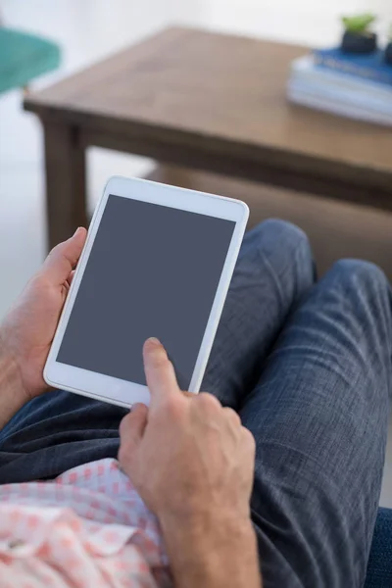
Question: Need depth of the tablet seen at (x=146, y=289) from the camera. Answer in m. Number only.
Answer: 0.971

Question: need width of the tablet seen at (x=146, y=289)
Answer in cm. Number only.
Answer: 13.9

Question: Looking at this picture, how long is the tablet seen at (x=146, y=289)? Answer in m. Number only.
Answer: 0.215

